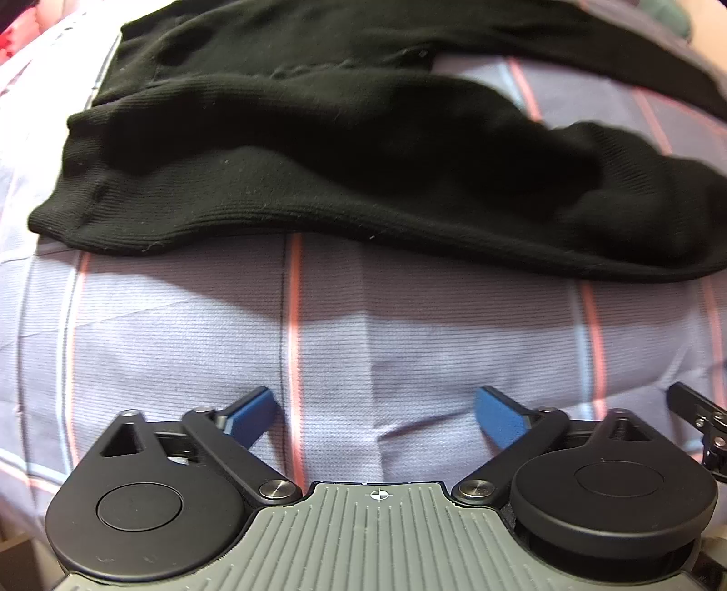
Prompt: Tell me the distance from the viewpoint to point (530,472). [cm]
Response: about 6.3 centimeters

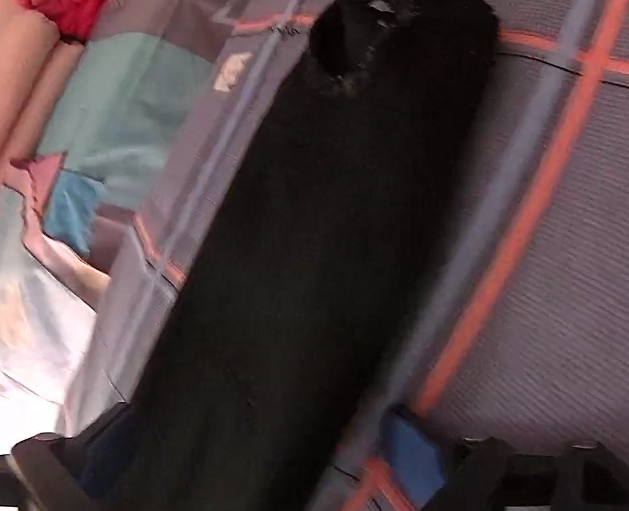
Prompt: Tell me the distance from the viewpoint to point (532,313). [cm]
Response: about 12.6 centimeters

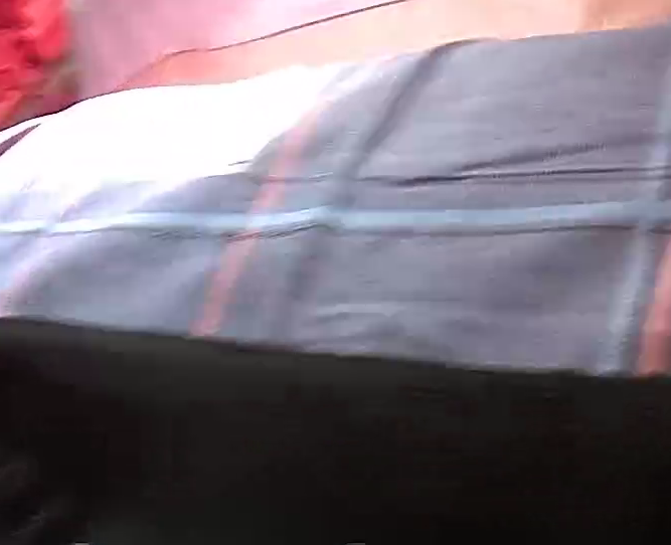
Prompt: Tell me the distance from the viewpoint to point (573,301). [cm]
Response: about 19.2 centimeters

